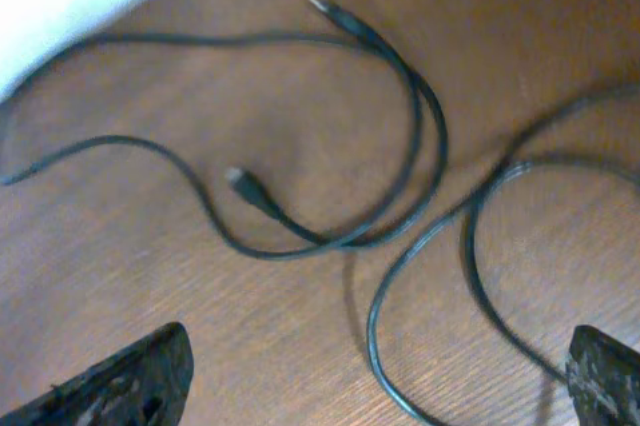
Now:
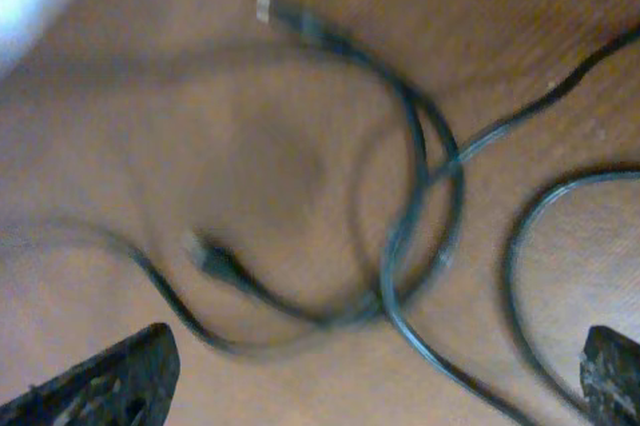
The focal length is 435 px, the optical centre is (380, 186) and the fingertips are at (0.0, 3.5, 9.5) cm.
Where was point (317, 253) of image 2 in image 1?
[328, 192]
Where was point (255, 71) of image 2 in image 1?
[298, 54]
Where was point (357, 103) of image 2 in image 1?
[373, 84]
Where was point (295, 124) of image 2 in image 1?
[324, 96]
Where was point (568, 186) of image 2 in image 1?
[525, 164]
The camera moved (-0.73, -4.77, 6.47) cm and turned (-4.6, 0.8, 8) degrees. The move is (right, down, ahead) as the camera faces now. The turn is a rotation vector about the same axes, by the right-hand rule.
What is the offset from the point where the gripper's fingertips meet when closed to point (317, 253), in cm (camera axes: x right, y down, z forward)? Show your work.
Same point in image 1: (328, 192)
Lens distortion: small
Without the rotation = (328, 192) rotated by (4.6, -0.8, -8) degrees = (321, 165)
Parallax in y = 165 - 253 = -88 px
Pixels from centre = 165 - 186 = -21 px
Depth = (focal length · move down - pixels from centre · move ahead) / parallax = (435 · (-4.77) - (-21) · 6.47) / (-88) = (-2074.95 - (-135.87)) / (-88) = -1939.08 / (-88) = 22.0 cm
Right of the camera = (x - centre x) · depth / focal length = (317 - 380) · 22.0 / 435 = -3.2 cm
Down from the camera = (y - centre y) · depth / focal length = (253 - 186) · 22.0 / 435 = 3.4 cm
From the fingertips = (right, down, depth) - fingertips = (-3.2, 3.4, 22.0) - (0.0, 3.5, 9.5) = (-3.2, -0.1, 12.5) cm
Is that point where the fingertips would close? no
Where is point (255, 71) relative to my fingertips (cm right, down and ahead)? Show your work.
Same point in image 1: (298, 54)
Lens distortion: small
Without the rotation = (298, 54) rotated by (4.6, -0.8, -8) degrees = (269, 28)
Parallax in y = 28 - 71 = -43 px
Pixels from centre = 28 - 186 = -158 px
Depth = (focal length · move down - pixels from centre · move ahead) / parallax = (435 · (-4.77) - (-158) · 6.47) / (-43) = (-2074.95 - (-1022.26)) / (-43) = -1052.69 / (-43) = 24.5 cm
Right of the camera = (x - centre x) · depth / focal length = (255 - 380) · 24.5 / 435 = -7.0 cm
Down from the camera = (y - centre y) · depth / focal length = (71 - 186) · 24.5 / 435 = -6.5 cm
From the fingertips = (right, down, depth) - fingertips = (-7.0, -6.5, 24.5) - (0.0, 3.5, 9.5) = (-7.0, -10.0, 15.0) cm
Is that point where the fingertips would close? no
